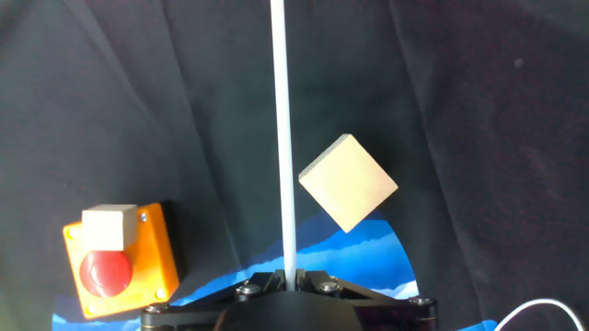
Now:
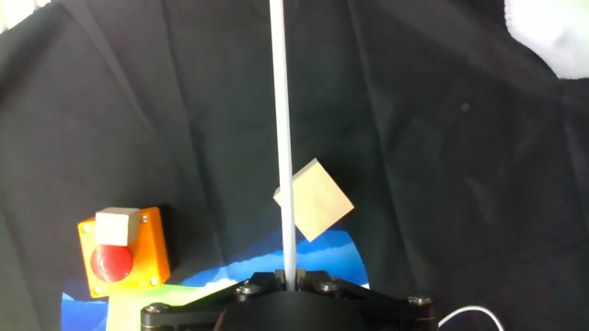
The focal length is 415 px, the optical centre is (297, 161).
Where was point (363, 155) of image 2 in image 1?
[401, 128]
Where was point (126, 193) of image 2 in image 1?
[121, 190]
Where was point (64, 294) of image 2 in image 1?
[55, 316]
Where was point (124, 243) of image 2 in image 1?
[120, 247]
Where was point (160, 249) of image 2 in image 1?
[165, 254]
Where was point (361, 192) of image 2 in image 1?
[400, 171]
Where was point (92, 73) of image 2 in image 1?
[73, 50]
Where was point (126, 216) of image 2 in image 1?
[120, 213]
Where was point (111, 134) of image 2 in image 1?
[100, 121]
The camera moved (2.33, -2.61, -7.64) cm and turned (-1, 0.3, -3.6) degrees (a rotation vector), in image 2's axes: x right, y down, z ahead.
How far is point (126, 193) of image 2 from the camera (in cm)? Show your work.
In image 1: (121, 190)
Lens distortion: small
Without the rotation = (121, 190) rotated by (1, -0.3, 3.6) degrees = (117, 172)
Disparity in y = 172 - 193 = -21 px
Pixels from centre = 172 - 161 = 11 px
Depth = (focal length · move down - pixels from centre · move ahead) / disparity = (415 · (-2.61) - 11 · (-7.64)) / (-21) = (-1083.15 - (-84.04)) / (-21) = -999.11 / (-21) = 47.6 cm
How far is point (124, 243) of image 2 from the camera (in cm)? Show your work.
In image 1: (120, 247)
Lens distortion: small
Without the rotation = (120, 247) rotated by (1, -0.3, 3.6) degrees = (113, 228)
Disparity in y = 228 - 243 = -15 px
Pixels from centre = 228 - 161 = 67 px
Depth = (focal length · move down - pixels from centre · move ahead) / disparity = (415 · (-2.61) - 67 · (-7.64)) / (-15) = (-1083.15 - (-511.88)) / (-15) = -571.27 / (-15) = 38.1 cm
